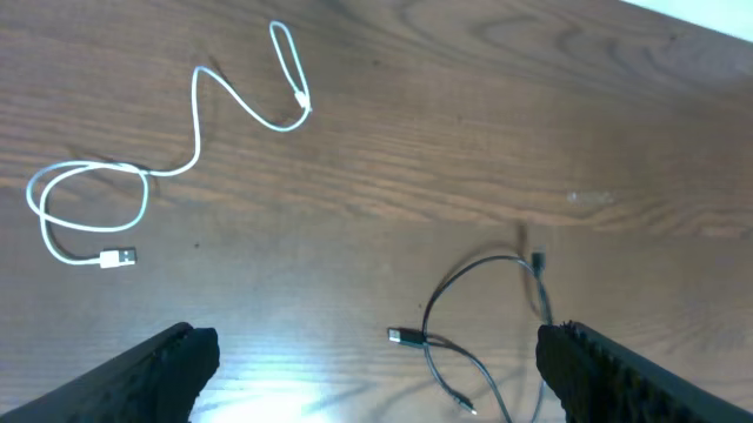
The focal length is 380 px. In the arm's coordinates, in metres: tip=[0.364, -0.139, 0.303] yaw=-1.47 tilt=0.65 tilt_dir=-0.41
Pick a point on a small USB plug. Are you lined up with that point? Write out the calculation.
Small USB plug: at (119, 257)
Spot straight below the gripper: (271, 272)
Offset right in the image ~ -0.134 m
Offset up in the image ~ 0.014 m
Image right, in the arm's axes = (cos(yaw), sin(yaw)) = (cos(-1.47), sin(-1.47)) = (0.101, -0.995)
Image up, in the arm's axes = (-sin(yaw), cos(yaw)) = (0.995, 0.101)
Move = offset right * image right + offset up * image up = -0.134 * (0.101, -0.995) + 0.014 * (0.995, 0.101) = (0.000, 0.135) m
New position = tip + move = (0.364, -0.139) + (0.000, 0.135) = (0.364, -0.004) m
Length of the move = sqrt(0.000**2 + 0.135**2) = 0.135 m
Lined up (within 0.02 m)? 0.135 >= 0.02, so no
